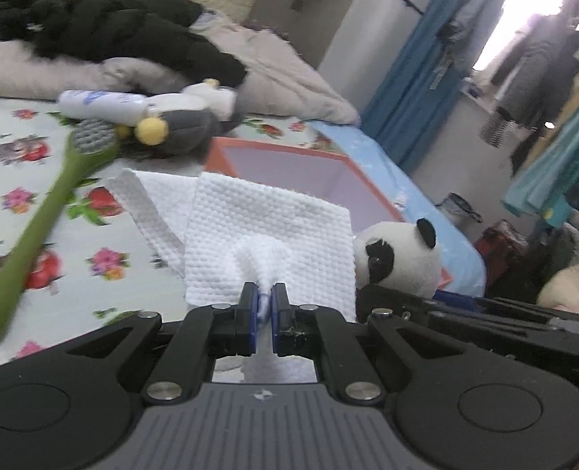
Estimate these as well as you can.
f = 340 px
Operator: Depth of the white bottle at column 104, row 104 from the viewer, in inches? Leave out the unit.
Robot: 20.0
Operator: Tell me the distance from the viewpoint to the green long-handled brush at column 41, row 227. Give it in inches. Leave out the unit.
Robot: 13.9
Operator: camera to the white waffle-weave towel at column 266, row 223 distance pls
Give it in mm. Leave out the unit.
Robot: 193
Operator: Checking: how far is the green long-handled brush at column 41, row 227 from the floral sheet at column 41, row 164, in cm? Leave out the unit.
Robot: 16.8
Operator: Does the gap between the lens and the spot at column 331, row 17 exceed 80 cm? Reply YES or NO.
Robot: YES
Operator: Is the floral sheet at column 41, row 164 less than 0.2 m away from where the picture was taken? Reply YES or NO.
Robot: NO
